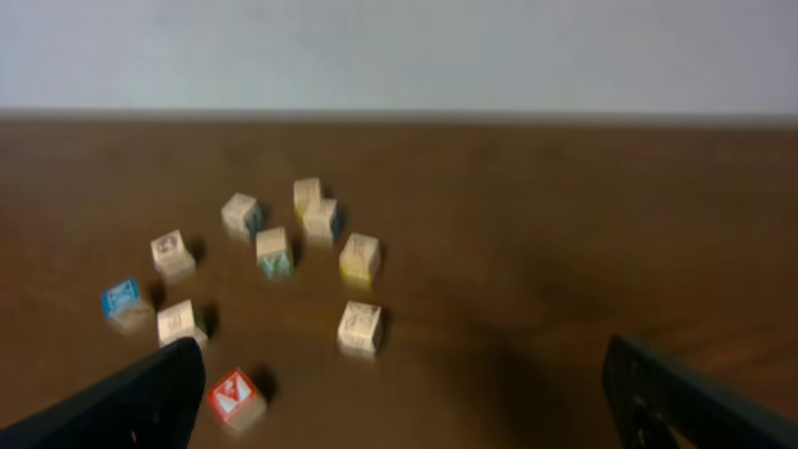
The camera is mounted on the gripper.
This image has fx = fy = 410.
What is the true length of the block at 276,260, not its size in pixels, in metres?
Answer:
~0.049 m.
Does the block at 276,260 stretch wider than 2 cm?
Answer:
Yes.
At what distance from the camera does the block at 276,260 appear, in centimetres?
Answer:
~39.2 cm.
